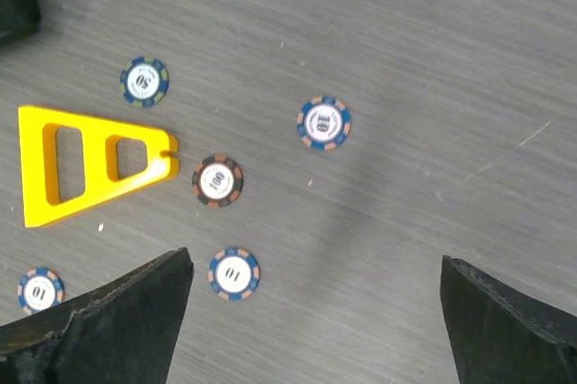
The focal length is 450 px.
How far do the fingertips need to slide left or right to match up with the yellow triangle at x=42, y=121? It's 8.6 in to the left.
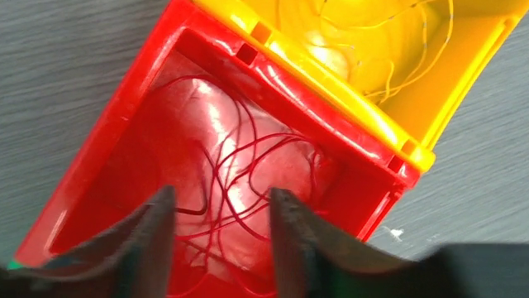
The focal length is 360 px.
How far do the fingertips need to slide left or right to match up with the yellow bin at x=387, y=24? It's 4.1 in to the right.
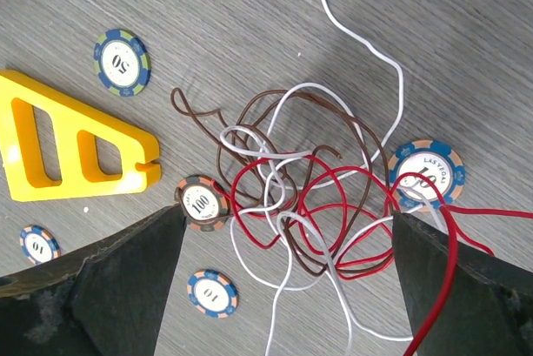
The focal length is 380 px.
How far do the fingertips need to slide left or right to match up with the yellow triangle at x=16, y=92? It's 7.1 in to the left.
